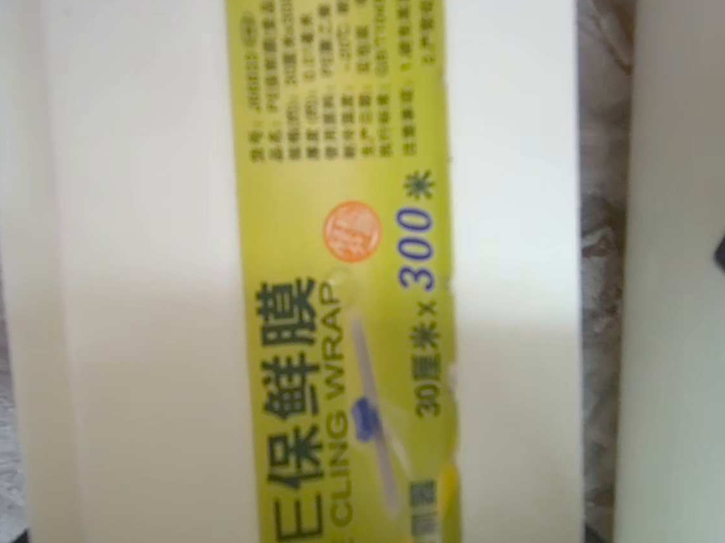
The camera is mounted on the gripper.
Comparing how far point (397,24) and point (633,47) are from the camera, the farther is point (633,47).
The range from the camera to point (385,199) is 61 millimeters.
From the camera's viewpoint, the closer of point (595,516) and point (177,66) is point (177,66).
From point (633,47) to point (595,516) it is 168 millimeters.
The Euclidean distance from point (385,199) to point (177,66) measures 33 millimeters.
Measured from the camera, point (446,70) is 63 millimeters away.
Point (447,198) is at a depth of 63 millimeters.
